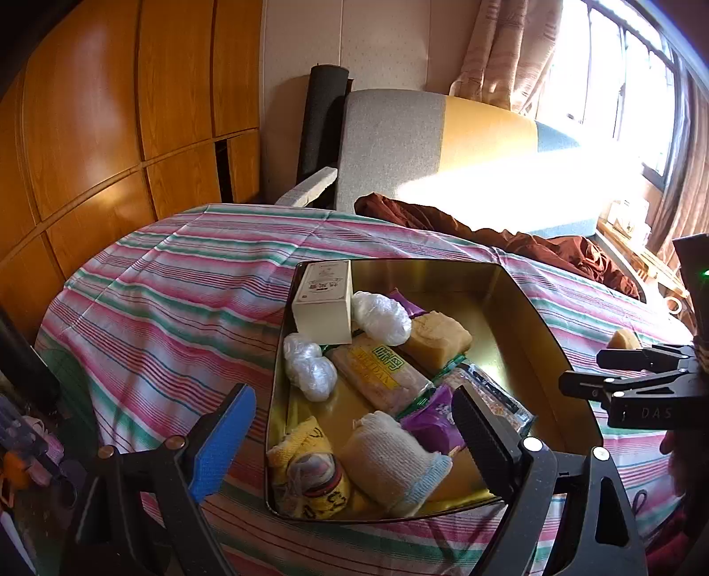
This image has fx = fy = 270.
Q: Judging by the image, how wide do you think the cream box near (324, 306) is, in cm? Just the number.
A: 5.4
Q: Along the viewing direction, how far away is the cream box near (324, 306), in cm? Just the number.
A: 24.3
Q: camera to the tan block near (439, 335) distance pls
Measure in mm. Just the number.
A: 256
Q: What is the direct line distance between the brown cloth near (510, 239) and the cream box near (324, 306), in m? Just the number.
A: 0.447
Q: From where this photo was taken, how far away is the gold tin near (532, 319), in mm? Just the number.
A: 266
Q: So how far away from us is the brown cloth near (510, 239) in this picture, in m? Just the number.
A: 0.482
